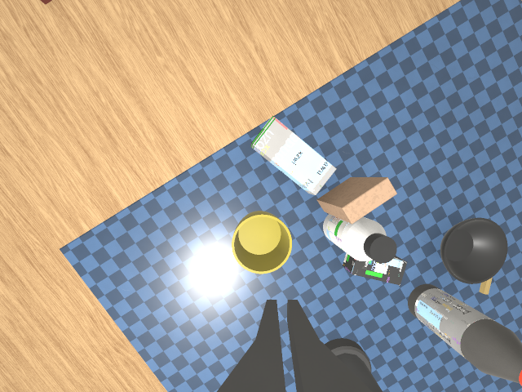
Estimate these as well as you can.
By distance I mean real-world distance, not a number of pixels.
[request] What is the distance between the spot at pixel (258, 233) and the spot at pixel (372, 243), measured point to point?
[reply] 0.157 metres.
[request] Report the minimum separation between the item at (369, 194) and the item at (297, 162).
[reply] 0.016 metres.
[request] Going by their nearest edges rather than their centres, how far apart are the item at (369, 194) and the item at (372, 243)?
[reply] 0.007 metres.
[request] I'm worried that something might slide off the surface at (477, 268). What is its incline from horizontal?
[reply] 51°.
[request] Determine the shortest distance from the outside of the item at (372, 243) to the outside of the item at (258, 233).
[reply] 0.061 metres.
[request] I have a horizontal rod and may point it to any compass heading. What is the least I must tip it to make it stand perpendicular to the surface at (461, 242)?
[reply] 90°.
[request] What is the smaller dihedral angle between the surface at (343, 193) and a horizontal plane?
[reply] 90°.
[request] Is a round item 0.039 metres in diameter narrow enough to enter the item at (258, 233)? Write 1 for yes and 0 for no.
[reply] 1
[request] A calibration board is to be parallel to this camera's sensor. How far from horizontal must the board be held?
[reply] 6°.
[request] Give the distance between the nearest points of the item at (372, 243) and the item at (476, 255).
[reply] 0.124 metres.
